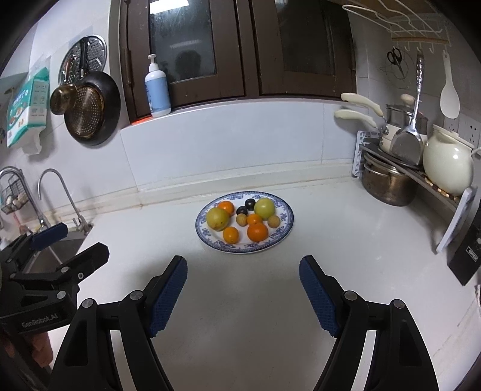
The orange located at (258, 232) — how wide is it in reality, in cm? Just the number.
4.0

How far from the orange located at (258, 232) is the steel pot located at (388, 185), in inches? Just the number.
15.0

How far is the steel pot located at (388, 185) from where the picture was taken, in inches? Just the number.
15.2

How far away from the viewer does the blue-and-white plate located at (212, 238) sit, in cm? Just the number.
36.8

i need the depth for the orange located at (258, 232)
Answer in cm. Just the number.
34.3

